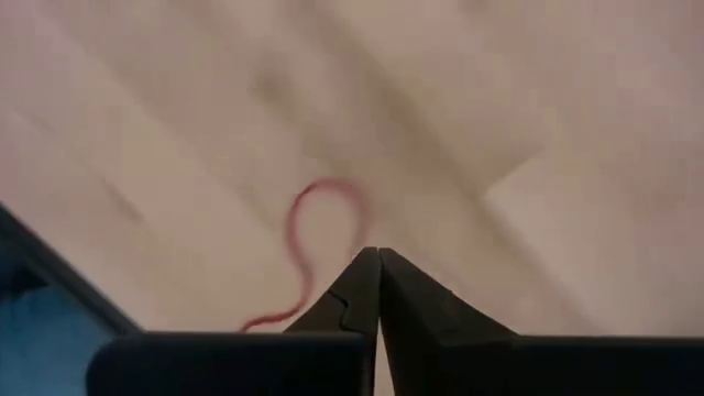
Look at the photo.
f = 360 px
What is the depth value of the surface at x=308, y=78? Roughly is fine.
Close to 17 cm.
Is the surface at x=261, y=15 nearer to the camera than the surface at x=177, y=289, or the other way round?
Closer: the surface at x=261, y=15
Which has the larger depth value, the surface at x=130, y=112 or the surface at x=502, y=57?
The surface at x=130, y=112, it's more distant.
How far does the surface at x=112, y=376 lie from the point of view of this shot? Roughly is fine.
Approximately 3 cm.
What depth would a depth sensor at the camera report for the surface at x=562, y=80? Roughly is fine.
16 cm, roughly.
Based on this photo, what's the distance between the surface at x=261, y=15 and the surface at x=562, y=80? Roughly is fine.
About 14 cm, straight-line.
